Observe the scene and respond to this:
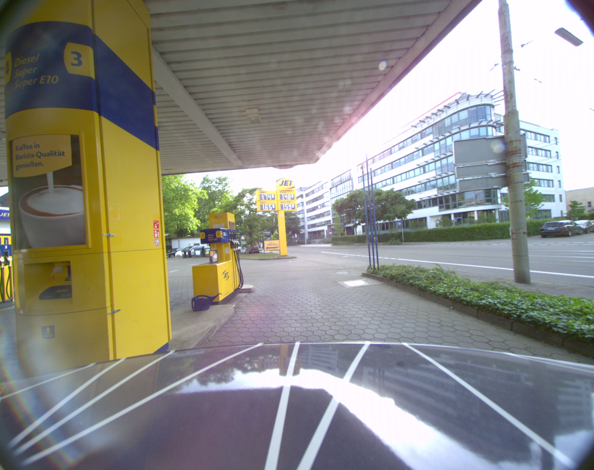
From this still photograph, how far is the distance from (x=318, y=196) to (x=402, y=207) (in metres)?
45.7

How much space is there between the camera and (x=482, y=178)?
6241 millimetres

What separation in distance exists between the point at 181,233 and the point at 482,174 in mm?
71040

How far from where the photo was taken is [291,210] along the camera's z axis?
2115cm

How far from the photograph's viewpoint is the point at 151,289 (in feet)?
8.26

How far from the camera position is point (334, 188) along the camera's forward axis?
63.5 meters

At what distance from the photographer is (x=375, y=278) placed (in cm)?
767

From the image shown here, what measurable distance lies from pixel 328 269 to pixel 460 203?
3240 cm

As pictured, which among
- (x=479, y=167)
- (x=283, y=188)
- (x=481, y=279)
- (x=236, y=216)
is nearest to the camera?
(x=479, y=167)

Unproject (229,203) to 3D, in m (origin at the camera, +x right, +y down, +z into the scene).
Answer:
(-8.24, -4.01, 24.97)

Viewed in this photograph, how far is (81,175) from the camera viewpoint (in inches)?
72.5

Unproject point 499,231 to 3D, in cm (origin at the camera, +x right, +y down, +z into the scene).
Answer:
(2279, -69, 2355)

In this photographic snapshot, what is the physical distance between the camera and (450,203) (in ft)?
111

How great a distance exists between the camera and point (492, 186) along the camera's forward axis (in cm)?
622

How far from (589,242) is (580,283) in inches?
626

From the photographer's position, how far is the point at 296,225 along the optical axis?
6489 centimetres

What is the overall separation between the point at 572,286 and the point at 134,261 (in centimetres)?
1074

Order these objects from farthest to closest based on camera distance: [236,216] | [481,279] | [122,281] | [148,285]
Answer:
[236,216] > [481,279] > [148,285] > [122,281]

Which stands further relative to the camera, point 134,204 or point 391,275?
point 391,275

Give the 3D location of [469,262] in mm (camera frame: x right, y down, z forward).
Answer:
(9138, 1362, 11121)

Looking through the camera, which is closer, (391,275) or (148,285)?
(148,285)

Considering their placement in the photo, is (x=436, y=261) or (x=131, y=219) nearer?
(x=131, y=219)

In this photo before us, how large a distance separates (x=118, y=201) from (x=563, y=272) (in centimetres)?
1293
